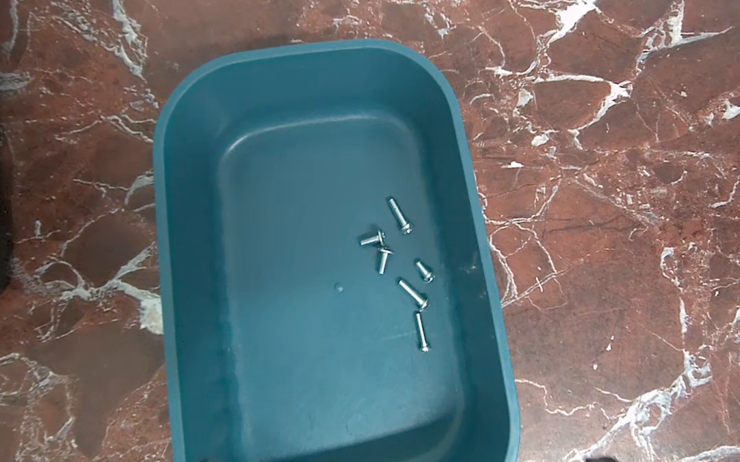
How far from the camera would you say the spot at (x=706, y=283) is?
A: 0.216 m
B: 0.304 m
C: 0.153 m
B
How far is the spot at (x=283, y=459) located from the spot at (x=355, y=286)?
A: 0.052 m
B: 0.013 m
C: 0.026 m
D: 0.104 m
D
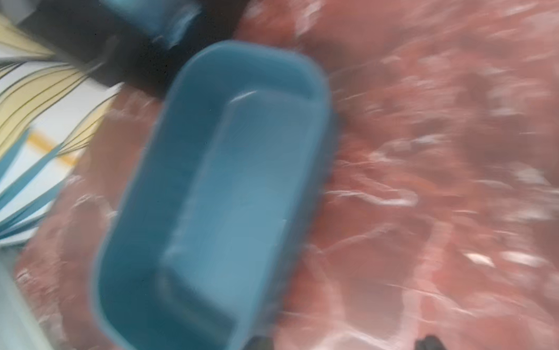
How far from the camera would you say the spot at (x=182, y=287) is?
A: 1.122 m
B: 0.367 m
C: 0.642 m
B
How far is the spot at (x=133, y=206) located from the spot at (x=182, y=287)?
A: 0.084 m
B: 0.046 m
A
